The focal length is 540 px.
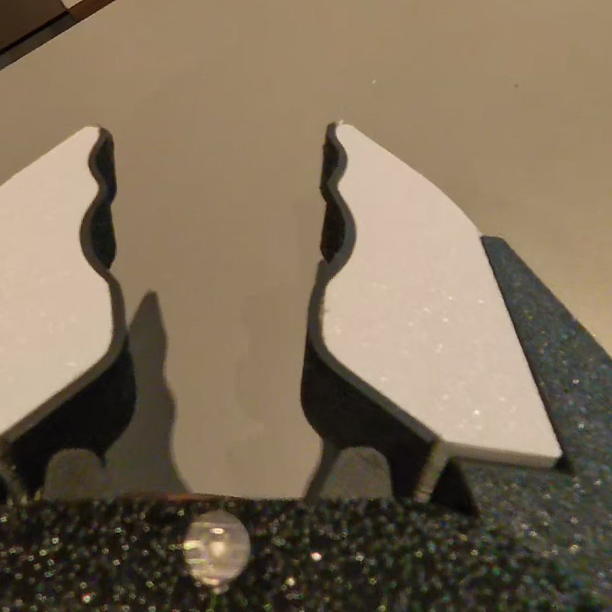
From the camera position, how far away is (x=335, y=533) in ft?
0.192

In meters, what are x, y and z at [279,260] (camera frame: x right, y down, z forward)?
(-0.010, -0.018, 0.191)

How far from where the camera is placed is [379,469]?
0.068 m

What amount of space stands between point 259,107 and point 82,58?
11.5 centimetres

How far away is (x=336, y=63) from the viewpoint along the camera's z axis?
0.221 meters

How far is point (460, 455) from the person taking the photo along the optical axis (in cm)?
7.1

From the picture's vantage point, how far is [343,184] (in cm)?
10.5

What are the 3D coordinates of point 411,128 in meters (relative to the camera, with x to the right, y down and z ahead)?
(0.039, -0.068, 0.202)

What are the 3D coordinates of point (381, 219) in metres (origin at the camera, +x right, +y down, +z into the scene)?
(0.013, -0.016, 0.100)

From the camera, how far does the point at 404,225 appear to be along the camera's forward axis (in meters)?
0.099

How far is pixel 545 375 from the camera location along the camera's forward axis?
0.081 meters

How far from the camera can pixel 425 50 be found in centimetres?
21.5

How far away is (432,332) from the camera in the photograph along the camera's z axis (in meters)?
0.083
